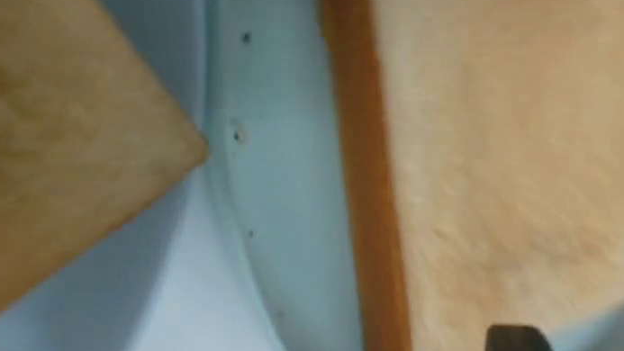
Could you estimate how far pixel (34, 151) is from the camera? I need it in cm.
11.0 cm
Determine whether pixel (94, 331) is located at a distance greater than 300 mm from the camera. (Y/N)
N
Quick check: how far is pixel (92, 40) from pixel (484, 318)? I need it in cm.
11.3 cm
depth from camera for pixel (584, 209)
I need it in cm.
20.2 cm
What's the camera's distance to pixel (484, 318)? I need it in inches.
7.3 in
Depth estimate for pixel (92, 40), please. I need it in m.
0.113 m
